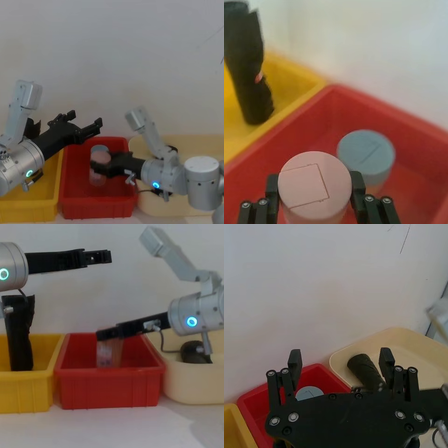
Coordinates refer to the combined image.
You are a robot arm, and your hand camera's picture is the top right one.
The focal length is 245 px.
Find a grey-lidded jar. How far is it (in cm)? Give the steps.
Pixel: (365, 153)
Opposite edges: (347, 134), (389, 174)
Apparent size = √((389 - 347)² + (174 - 134)²) = 58 px
Physical size ≈ 5.1 cm
Depth = focal length · physical size / apparent size = 245 · 5.1 / 58 = 21.5 cm
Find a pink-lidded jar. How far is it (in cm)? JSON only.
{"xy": [307, 196], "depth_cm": 15.4}
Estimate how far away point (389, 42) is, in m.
0.247
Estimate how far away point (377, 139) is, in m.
0.225
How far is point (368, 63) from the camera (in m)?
0.278
